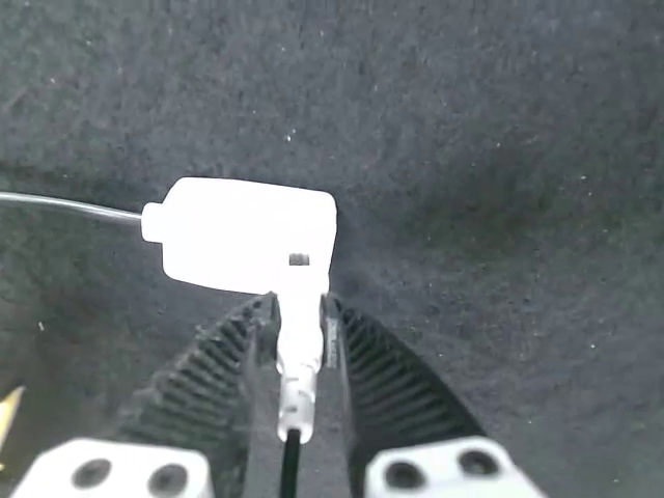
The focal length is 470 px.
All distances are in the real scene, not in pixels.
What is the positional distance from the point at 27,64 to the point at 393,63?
0.097 m

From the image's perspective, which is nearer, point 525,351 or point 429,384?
point 429,384

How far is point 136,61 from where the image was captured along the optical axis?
0.403 feet

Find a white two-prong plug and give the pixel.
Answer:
[301, 349]

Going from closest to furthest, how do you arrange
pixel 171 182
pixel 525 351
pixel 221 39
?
1. pixel 221 39
2. pixel 171 182
3. pixel 525 351

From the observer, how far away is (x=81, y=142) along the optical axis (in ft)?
0.453

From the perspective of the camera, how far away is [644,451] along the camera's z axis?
200 millimetres

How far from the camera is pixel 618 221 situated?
0.456ft

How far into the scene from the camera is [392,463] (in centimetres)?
7.4

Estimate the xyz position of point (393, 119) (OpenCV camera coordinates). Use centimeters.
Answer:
(1.8, -3.3, 12.7)

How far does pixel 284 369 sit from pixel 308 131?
0.064m

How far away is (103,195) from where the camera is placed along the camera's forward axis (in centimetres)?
14.9

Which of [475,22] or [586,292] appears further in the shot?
[586,292]

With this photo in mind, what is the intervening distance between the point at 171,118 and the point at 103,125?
0.067 ft

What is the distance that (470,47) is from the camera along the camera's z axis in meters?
0.115

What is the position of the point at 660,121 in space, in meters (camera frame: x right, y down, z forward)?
(0.086, -0.031, 0.121)

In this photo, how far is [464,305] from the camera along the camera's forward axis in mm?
162

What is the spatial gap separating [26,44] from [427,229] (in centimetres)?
12.2
